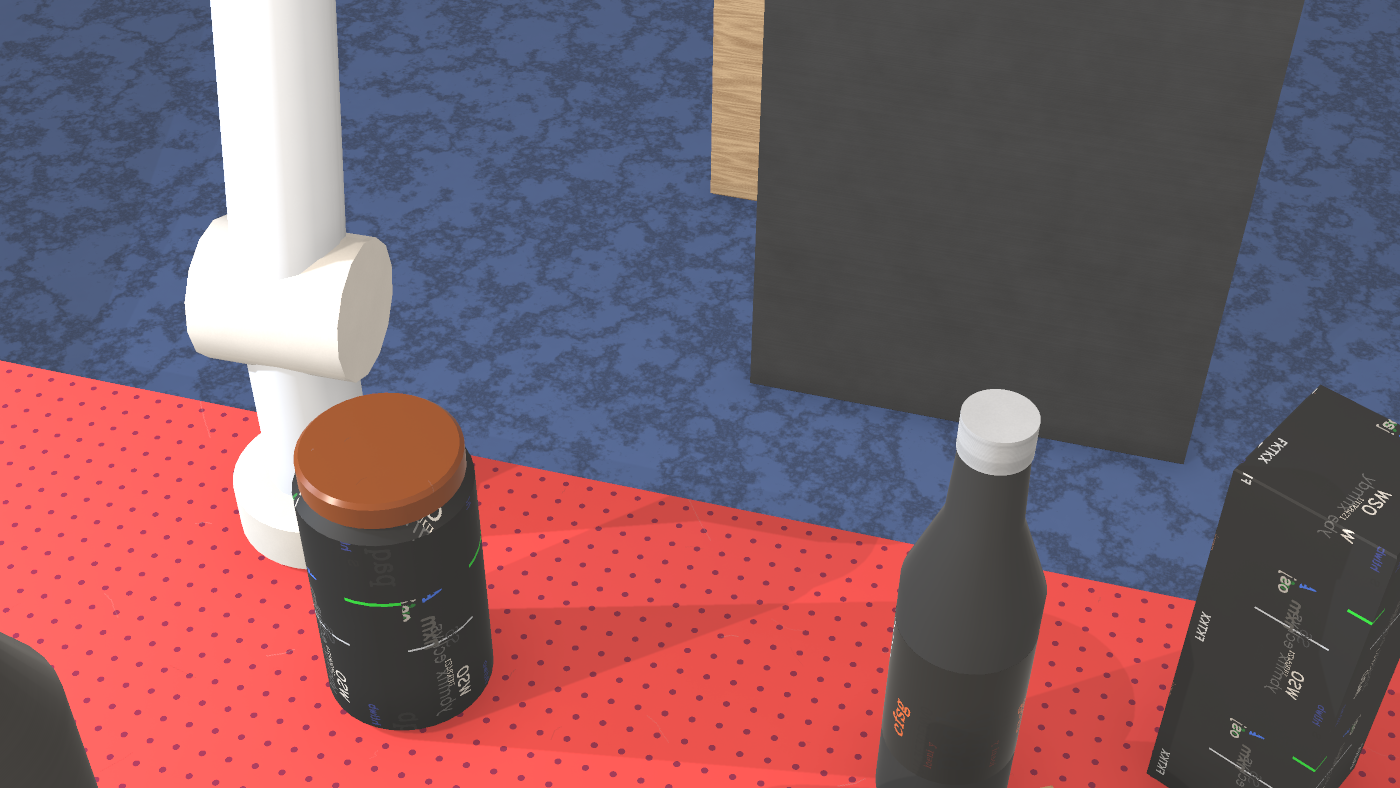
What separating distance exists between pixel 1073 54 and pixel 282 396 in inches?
49.44

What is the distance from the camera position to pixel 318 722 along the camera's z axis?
87.0 cm

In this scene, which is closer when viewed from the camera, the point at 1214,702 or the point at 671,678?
the point at 1214,702

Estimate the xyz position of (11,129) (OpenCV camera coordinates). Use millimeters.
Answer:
(-1037, -398, 2772)

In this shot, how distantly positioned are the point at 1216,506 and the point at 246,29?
65.66 inches

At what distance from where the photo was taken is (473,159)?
8.945 ft

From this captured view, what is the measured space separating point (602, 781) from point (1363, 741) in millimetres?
348

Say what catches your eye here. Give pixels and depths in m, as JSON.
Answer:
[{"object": "box", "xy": [1292, 610], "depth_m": 0.736}]

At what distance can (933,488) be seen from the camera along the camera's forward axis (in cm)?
222.7

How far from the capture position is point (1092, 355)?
7.165 ft

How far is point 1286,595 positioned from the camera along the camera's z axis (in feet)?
2.409

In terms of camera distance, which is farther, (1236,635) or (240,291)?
(240,291)

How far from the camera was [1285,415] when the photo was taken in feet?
7.643

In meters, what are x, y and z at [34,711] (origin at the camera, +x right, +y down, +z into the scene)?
(-0.206, 0.098, 0.569)

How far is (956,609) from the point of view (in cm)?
73.1

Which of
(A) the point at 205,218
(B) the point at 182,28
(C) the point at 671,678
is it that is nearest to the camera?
(C) the point at 671,678

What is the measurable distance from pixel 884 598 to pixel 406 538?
27.0 cm

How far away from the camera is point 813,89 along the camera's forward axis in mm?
2044
